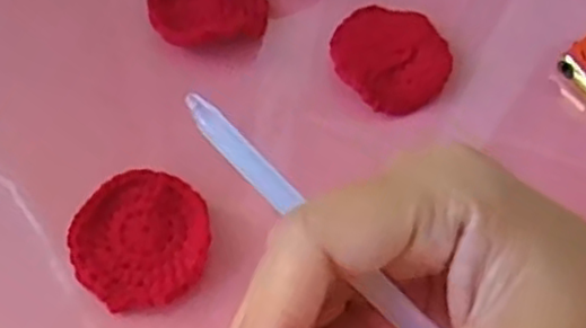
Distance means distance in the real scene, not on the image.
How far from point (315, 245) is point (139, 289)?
0.122m

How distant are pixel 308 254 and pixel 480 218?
0.137ft

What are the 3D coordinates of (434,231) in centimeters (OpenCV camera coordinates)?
(3.3, 1.6, 18.3)

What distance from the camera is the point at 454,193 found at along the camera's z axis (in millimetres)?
184

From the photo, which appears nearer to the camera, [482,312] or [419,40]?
[482,312]

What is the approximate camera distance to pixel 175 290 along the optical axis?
276 millimetres

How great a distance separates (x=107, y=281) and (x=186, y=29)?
107 millimetres

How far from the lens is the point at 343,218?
0.585 feet

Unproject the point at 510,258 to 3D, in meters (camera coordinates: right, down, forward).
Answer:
(0.051, 0.022, 0.186)

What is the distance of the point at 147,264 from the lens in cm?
28.2

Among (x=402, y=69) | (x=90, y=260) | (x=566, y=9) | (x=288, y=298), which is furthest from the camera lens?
(x=566, y=9)

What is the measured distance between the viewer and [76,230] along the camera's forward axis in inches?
11.22

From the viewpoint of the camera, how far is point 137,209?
29.0cm

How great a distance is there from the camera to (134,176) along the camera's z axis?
11.50 inches

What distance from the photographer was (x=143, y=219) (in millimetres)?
289

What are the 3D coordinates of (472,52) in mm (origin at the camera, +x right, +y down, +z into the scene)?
(205, -128, 908)

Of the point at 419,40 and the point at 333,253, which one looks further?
the point at 419,40

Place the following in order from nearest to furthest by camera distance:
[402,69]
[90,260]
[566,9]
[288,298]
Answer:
1. [288,298]
2. [90,260]
3. [402,69]
4. [566,9]

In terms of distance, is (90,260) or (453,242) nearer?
(453,242)

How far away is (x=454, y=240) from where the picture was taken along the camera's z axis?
185 millimetres

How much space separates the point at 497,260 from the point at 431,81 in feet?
0.476
